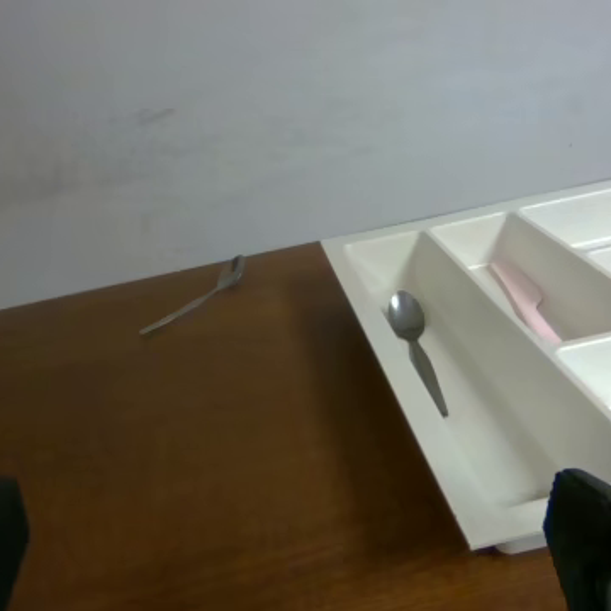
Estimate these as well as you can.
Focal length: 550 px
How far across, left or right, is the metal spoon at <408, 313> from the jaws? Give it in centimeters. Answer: right 10
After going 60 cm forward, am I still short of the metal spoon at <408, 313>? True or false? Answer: false
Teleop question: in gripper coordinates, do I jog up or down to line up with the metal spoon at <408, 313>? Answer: down
